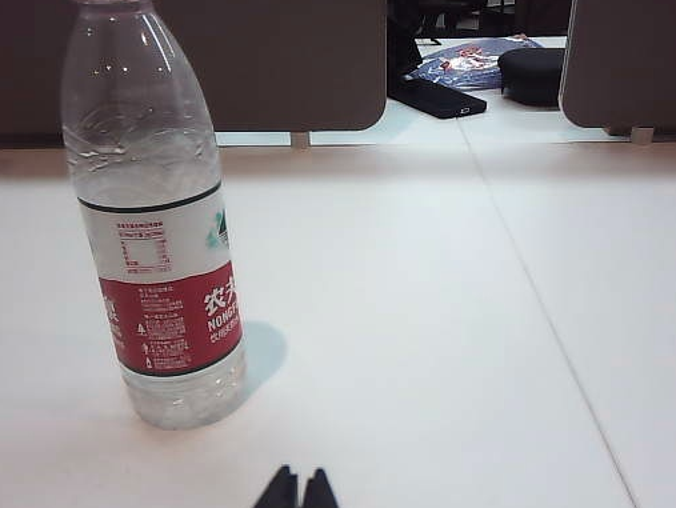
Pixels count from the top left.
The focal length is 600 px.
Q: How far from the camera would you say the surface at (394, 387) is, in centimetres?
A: I'd estimate 34.4 centimetres.
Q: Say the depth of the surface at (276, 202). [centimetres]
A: Its depth is about 58.2 centimetres.
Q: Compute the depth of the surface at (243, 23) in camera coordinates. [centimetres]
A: 63.0 centimetres or so.
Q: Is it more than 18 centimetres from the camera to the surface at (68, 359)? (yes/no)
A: Yes
